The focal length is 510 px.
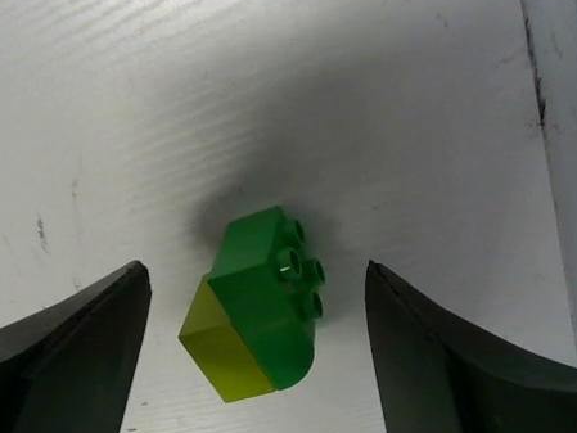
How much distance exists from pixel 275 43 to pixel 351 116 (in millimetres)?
29

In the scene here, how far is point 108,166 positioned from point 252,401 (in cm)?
11.6

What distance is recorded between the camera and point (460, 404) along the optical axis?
73 millimetres

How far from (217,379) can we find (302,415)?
69 millimetres

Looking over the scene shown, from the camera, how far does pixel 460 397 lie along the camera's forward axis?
7.3 cm

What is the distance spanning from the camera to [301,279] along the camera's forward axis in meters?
0.150

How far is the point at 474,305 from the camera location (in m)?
0.175

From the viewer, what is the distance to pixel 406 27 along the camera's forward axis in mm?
131

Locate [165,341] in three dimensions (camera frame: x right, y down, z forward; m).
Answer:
(-0.050, 0.050, 0.200)

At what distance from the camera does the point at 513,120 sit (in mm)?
141

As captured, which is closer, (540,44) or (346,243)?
(540,44)

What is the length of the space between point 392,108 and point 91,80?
8.8 cm

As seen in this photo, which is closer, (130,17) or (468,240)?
(130,17)

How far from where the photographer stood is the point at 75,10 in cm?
13.7

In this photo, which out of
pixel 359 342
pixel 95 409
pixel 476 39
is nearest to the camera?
pixel 95 409

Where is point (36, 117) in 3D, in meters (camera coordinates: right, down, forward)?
(-0.079, -0.031, 0.155)

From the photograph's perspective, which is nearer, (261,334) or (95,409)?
(95,409)

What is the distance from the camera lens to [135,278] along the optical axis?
5.27 inches

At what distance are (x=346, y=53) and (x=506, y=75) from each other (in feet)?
0.142

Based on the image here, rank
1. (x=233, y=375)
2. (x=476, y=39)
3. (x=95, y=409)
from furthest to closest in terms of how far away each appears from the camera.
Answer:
(x=233, y=375) → (x=476, y=39) → (x=95, y=409)

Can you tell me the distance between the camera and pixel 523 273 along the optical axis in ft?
0.545

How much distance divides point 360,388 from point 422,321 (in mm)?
115

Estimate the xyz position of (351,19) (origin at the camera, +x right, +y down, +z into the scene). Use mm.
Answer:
(16, -51, 132)
